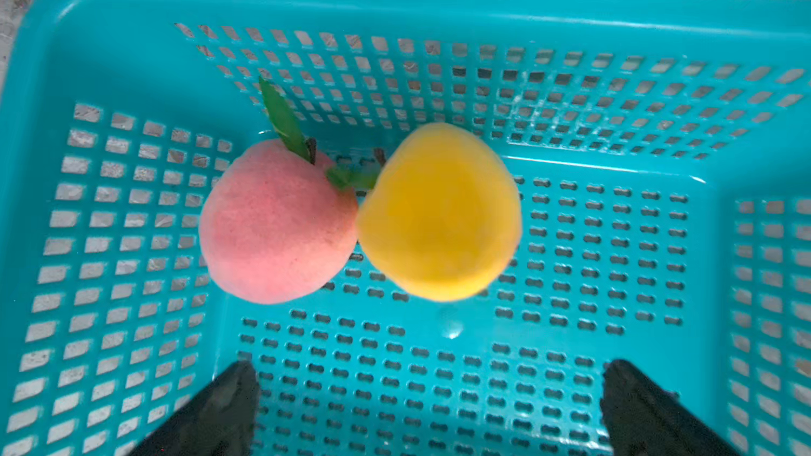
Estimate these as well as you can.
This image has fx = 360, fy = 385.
To push the yellow peach at (438, 214) toward the pink peach at (274, 223), which side of the yellow peach at (438, 214) does my hand go on, right or left, from the camera's view?
=> Right.
Would denying that the yellow peach at (438, 214) is to the left of the pink peach at (274, 223) be a mistake?
=> No.
